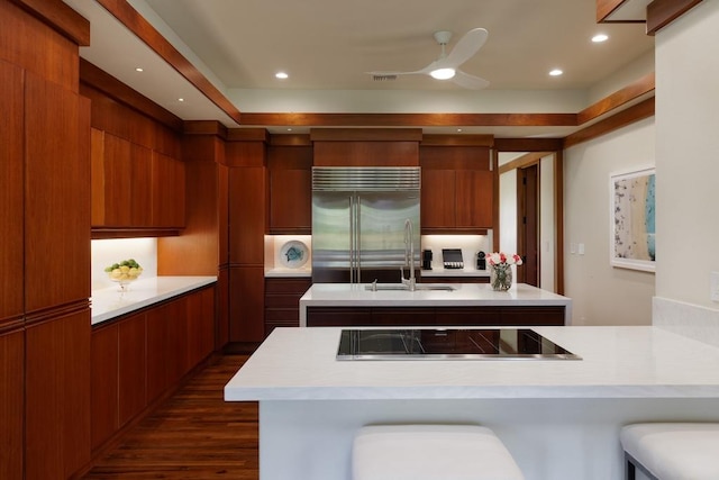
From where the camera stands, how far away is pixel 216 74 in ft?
14.4

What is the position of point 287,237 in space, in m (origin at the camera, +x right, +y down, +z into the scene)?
(-0.93, -0.03, 5.66)

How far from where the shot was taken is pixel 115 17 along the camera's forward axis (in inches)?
92.8

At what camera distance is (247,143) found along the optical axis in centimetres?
508

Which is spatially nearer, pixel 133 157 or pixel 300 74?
pixel 133 157

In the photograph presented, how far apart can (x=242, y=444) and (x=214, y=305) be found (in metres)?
2.09

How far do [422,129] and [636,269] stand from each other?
8.43 feet

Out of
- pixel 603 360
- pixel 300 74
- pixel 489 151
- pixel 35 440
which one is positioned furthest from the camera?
pixel 489 151

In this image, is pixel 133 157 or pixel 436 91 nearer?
pixel 133 157

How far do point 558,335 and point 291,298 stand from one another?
3595 millimetres

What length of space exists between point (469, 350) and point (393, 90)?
3735mm

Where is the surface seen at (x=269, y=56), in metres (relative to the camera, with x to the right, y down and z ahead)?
(-0.80, -1.63, 3.94)

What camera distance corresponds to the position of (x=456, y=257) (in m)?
5.58

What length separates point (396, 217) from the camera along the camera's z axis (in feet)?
16.6

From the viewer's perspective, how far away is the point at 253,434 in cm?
297

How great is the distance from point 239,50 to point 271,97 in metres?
1.08

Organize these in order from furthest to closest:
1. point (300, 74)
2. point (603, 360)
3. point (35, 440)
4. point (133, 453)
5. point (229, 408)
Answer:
point (300, 74) → point (229, 408) → point (133, 453) → point (35, 440) → point (603, 360)

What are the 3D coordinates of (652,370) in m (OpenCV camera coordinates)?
(0.98, 0.44, 1.49)

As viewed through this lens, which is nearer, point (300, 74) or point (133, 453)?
point (133, 453)

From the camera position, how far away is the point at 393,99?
4.89 metres

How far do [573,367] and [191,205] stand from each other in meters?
4.13

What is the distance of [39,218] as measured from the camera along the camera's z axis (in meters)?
2.03

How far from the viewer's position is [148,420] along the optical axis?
10.5 ft
